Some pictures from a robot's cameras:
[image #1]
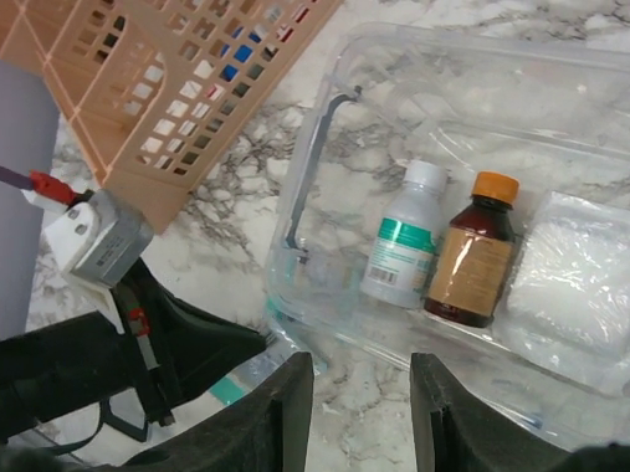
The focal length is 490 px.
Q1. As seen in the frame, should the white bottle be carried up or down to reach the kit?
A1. Up

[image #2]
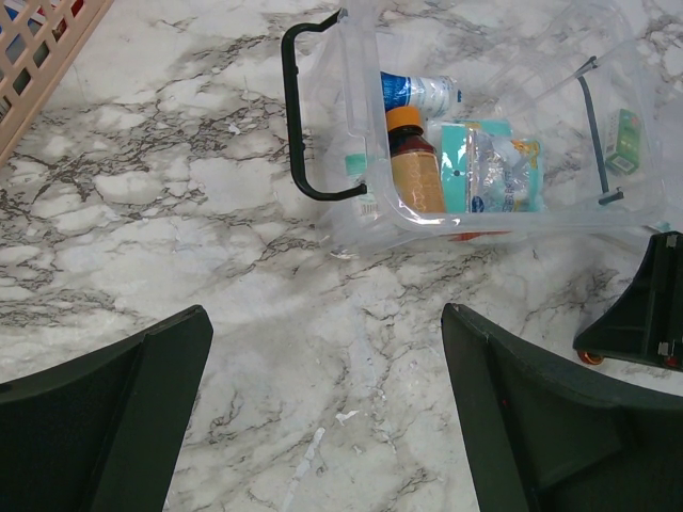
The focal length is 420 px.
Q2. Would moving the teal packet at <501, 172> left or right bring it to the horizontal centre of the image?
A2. Left

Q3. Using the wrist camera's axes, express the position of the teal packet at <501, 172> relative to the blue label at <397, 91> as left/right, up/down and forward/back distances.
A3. 84 millimeters to the right, 59 millimeters down, 14 millimeters forward

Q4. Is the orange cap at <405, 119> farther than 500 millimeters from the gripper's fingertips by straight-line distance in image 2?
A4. Nope

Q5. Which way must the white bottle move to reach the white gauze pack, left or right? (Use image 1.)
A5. Right

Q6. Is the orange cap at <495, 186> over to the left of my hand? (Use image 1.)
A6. Nope

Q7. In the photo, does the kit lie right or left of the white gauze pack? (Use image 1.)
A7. Left

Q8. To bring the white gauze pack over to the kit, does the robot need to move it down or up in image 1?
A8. Up

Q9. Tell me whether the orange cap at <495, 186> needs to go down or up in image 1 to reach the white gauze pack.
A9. Down

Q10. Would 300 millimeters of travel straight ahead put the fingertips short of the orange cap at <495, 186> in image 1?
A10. Nope

